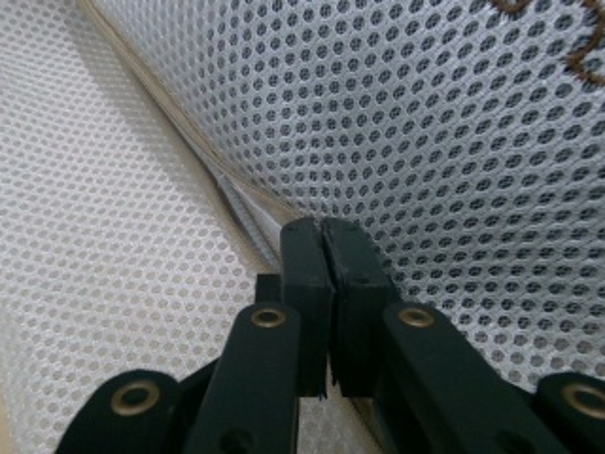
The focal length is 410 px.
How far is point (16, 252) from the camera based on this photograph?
13.5 cm

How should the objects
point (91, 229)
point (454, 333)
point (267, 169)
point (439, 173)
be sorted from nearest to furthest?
point (454, 333)
point (439, 173)
point (267, 169)
point (91, 229)

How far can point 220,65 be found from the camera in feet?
0.404

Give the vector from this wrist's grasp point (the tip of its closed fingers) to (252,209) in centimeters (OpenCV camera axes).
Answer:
(-1.9, -1.2, 1.6)

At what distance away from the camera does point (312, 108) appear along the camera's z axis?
0.333 ft

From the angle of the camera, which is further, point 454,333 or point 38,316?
point 38,316

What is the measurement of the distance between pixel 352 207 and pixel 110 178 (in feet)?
0.310

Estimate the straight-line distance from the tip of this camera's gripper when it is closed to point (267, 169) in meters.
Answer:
0.027

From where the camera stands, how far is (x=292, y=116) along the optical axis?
11.7 cm

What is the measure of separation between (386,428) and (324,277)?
28 millimetres

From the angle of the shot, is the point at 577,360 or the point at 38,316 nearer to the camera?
the point at 577,360

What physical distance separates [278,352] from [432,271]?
4.9 cm

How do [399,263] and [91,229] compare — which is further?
[91,229]

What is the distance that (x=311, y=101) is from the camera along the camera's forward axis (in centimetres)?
9.7

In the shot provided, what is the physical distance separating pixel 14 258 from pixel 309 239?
0.107m

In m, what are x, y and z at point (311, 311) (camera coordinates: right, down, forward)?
(0.001, 0.016, 0.077)

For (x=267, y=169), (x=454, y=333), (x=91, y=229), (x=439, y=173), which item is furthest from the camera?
(x=91, y=229)

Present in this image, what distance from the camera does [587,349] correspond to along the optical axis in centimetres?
8.4

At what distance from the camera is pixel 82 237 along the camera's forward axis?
13.7cm

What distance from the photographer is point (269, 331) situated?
6.5cm

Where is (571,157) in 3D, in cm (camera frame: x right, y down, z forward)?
(4.7, -1.2, 7.4)

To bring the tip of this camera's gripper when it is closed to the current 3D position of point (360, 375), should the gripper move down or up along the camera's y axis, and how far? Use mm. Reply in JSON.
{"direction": "down", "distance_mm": 22}

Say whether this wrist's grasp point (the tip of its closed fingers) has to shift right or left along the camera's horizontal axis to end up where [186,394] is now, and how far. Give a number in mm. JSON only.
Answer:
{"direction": "left", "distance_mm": 21}

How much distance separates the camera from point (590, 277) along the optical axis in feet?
0.266

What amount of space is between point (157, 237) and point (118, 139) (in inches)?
1.83

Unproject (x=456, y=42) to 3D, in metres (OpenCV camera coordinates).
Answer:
(0.029, -0.034, 0.078)

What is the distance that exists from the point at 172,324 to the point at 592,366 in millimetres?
95
